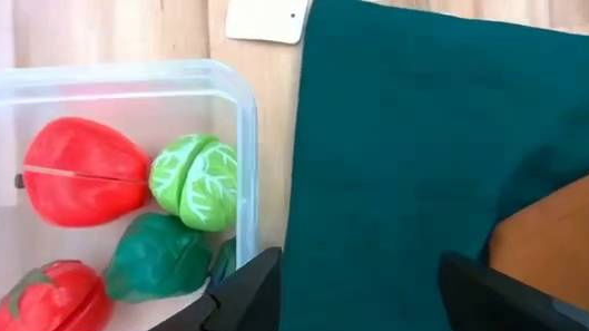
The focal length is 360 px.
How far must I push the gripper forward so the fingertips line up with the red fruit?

7.8 cm along the approach axis.

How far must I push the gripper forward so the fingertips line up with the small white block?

15.9 cm along the approach axis.

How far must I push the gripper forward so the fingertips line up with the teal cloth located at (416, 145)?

11.1 cm along the approach axis.

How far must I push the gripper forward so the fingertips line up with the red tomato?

5.2 cm along the approach axis.

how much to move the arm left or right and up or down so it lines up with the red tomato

I'd say 15.1 cm to the left and 5.0 cm down.

